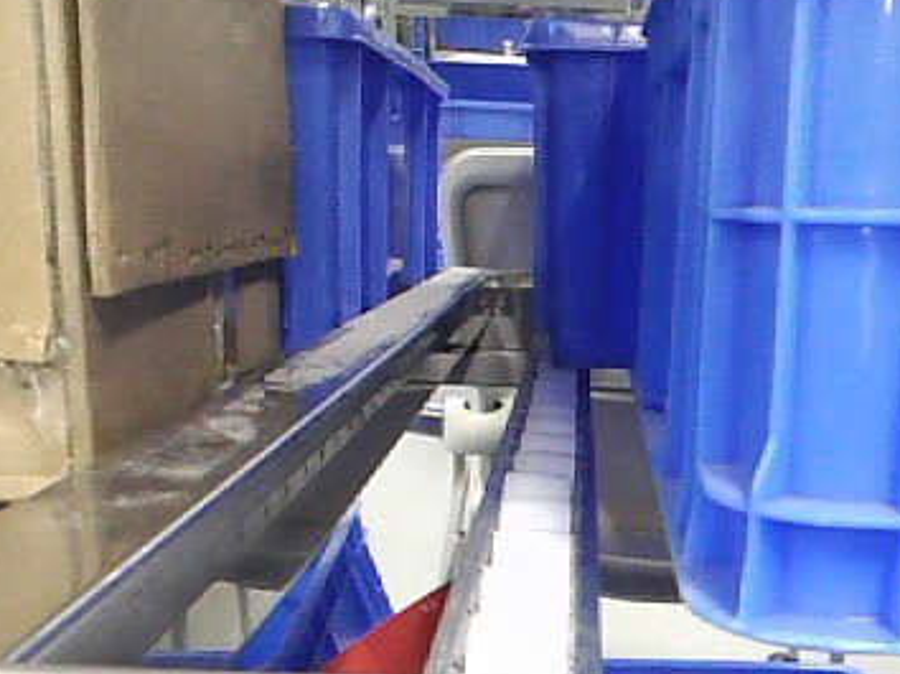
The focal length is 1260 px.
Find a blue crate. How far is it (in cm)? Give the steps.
Location: (586, 67)
Endpoints: (585, 25), (598, 365)
Size in the image = sqrt((598 - 585)**2 + (365 - 25)**2) = 340 px
Actual size ~ 16.8 cm
Distance = focal length * actual size / size in the image = 1260 * 16.8 / 340 = 62.3 cm
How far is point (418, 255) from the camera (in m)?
0.932
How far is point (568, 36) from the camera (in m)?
0.621
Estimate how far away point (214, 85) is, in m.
0.459
